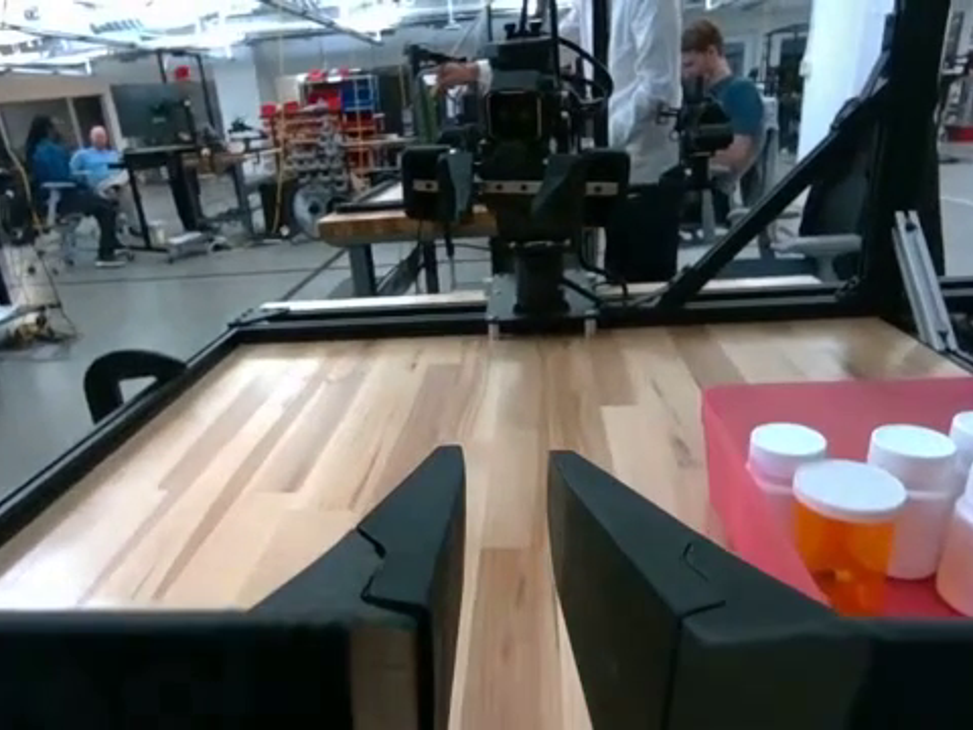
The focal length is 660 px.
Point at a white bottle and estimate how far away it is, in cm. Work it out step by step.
Pixel: (911, 449)
Edges: (909, 426), (925, 576)
Apparent span = sqrt((925 - 909)^2 + (576 - 426)^2) = 151 px
Physical span ≈ 7.5 cm
Depth = focal length * physical span / apparent span = 660 * 7.5 / 151 = 32.8 cm
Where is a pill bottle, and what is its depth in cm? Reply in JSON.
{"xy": [848, 505], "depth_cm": 28.9}
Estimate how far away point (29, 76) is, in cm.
449.0
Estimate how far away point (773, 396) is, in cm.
41.1
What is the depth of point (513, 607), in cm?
34.2
